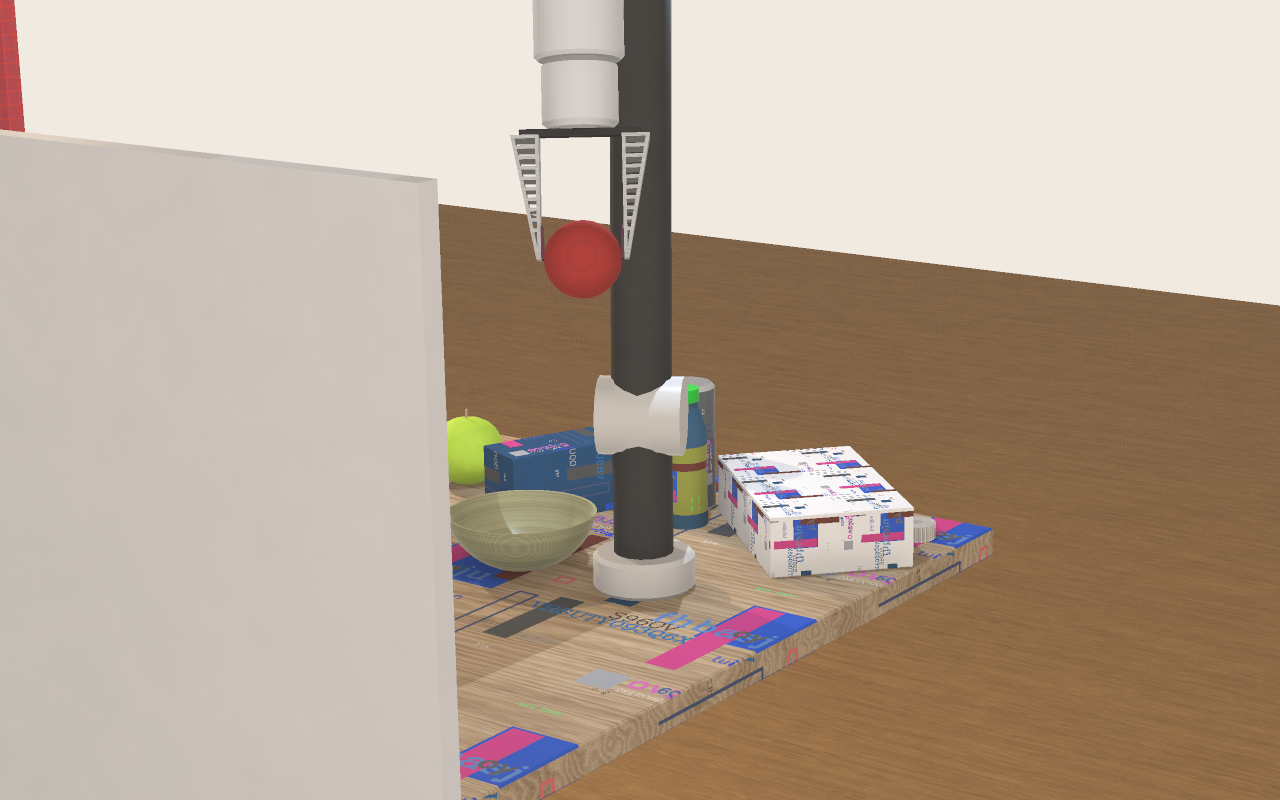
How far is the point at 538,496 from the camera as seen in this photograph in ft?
7.983

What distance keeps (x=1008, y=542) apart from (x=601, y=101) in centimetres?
309.9

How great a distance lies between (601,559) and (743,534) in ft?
0.658

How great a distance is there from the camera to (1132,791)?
12.036 feet

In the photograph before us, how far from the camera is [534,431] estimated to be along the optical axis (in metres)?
5.695

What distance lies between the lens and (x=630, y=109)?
2192 mm

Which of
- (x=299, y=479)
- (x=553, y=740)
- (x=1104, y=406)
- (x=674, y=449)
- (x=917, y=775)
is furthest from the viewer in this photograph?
(x=1104, y=406)

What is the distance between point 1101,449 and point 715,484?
121.51 inches

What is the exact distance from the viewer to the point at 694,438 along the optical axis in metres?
2.445

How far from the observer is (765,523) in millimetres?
2322

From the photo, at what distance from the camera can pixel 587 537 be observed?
8.031 feet

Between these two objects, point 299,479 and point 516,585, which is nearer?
point 299,479

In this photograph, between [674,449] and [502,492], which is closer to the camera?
[674,449]

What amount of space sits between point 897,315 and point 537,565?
4.565 meters

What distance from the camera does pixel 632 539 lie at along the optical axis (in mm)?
2264

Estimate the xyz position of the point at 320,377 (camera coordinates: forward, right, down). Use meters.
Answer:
(1.770, -0.231, -0.016)

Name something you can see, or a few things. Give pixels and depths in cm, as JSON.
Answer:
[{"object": "bowl", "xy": [522, 518], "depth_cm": 243.1}]

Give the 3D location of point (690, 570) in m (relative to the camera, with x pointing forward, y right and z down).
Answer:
(2.276, 0.047, 0.159)
